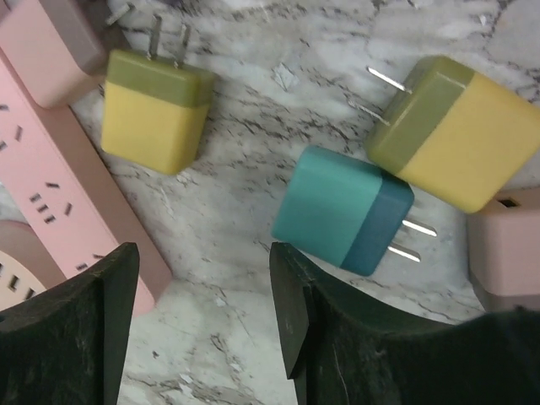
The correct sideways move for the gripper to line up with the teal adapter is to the right.
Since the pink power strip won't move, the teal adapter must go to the left in the image to meet it.
